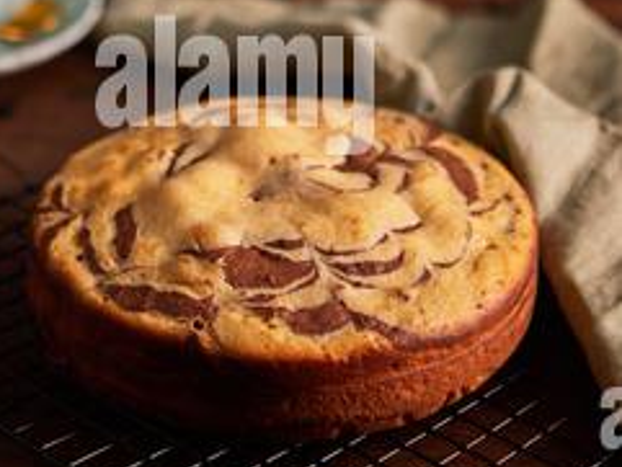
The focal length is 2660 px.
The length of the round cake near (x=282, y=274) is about 0.206 m.
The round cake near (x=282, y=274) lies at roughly 1.075 m from the camera.
